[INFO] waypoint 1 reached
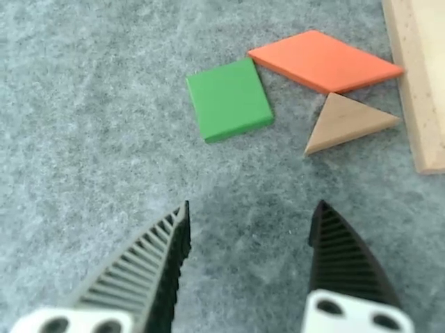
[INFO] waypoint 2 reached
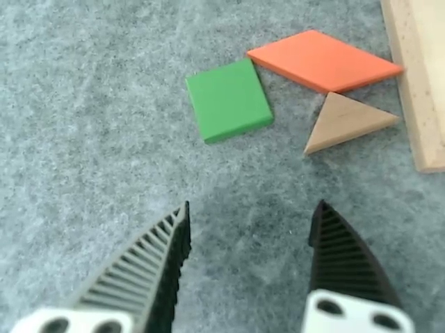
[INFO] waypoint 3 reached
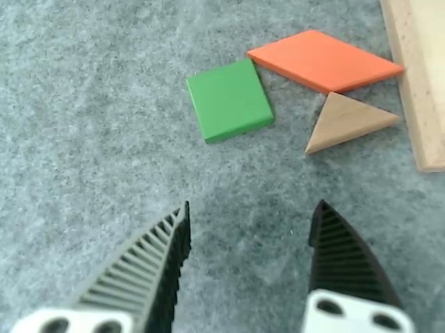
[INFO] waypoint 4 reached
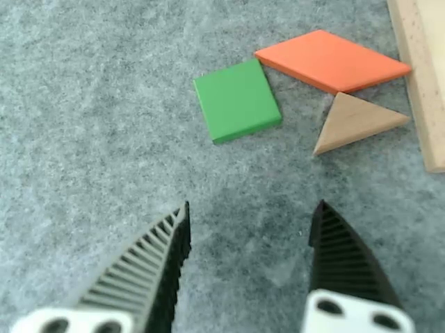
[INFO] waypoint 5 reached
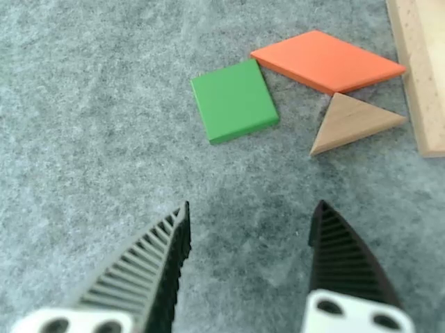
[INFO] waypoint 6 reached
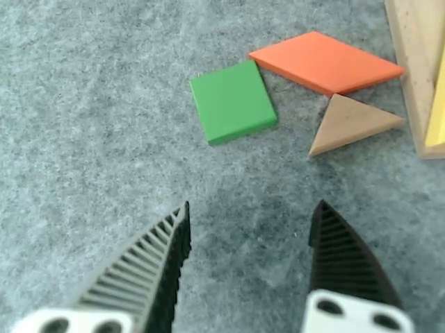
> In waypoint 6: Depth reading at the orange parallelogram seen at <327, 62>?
147mm
